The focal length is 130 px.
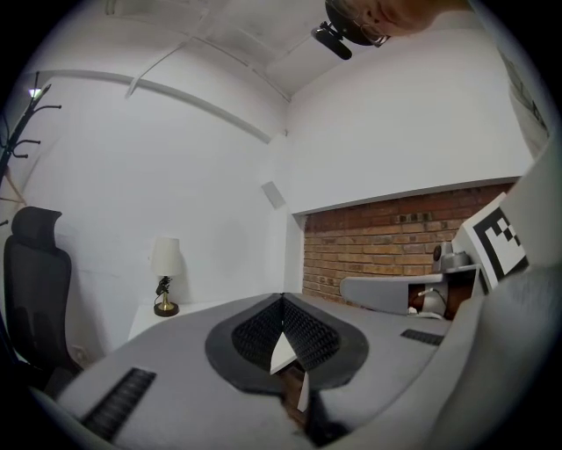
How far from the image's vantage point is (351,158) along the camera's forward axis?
76.7 cm

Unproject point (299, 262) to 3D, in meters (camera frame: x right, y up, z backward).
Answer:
(0.140, -0.316, -1.098)

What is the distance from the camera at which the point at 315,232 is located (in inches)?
42.59

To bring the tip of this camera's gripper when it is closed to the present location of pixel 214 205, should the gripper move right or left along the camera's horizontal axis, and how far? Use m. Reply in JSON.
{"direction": "left", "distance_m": 0.466}

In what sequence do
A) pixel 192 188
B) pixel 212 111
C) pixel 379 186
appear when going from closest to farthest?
pixel 379 186 → pixel 192 188 → pixel 212 111

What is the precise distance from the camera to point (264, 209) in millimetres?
1122

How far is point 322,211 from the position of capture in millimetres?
1064

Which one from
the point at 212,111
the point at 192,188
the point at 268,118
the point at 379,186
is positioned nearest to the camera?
the point at 379,186

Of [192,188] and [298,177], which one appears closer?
[192,188]

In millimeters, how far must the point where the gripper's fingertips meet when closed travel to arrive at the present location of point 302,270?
1062

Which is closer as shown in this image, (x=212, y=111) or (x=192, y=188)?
(x=192, y=188)

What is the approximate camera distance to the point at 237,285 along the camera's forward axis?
0.868 meters

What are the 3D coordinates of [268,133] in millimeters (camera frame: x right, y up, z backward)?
(-143, 926, -1169)

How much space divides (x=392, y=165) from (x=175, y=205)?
4.184 ft

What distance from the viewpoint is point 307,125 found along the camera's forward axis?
1125 millimetres

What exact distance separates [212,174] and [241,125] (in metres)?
0.607

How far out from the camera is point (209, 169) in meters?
0.825

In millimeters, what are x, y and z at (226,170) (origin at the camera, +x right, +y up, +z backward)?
(-419, 411, -916)

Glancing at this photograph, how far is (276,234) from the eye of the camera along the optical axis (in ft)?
3.640

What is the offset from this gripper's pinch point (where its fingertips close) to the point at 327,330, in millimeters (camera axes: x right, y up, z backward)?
(14, 2, 57)

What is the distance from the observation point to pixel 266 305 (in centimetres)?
8.1

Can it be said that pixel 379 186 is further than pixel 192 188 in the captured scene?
No

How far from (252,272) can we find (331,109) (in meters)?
1.579

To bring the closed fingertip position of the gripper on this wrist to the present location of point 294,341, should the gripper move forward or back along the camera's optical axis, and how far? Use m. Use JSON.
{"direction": "back", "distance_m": 0.033}

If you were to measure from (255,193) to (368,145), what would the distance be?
35.59 inches

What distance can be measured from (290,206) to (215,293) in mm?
857

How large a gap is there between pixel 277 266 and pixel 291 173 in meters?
0.822
